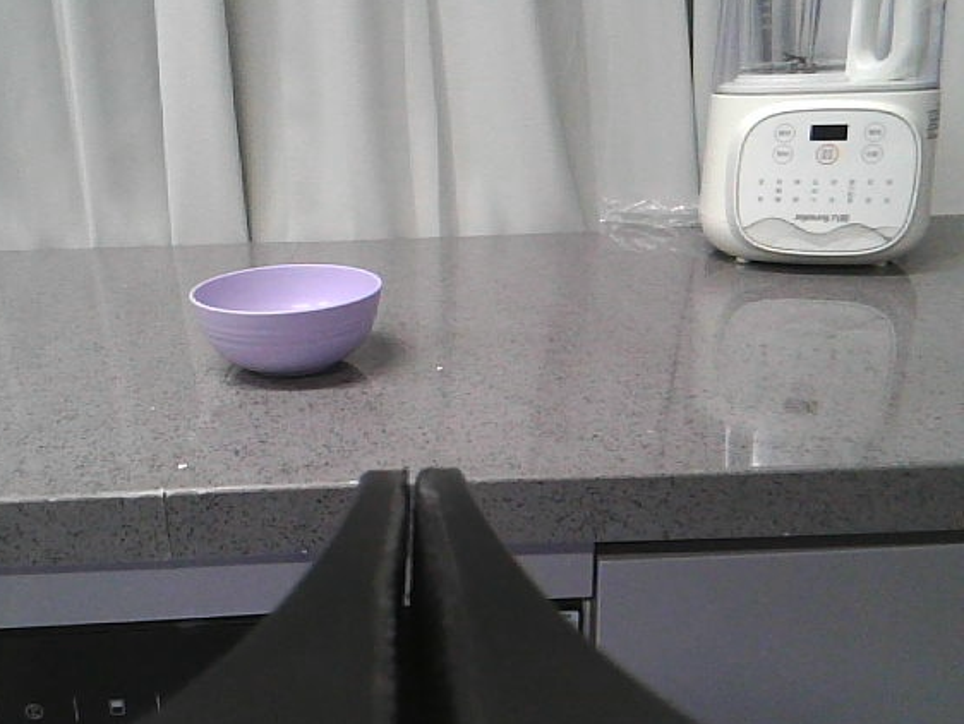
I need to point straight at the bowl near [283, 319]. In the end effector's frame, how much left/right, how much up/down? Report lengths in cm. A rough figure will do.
left 8 centimeters, then down 12 centimeters

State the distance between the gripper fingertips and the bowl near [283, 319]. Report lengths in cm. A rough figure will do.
42 centimeters

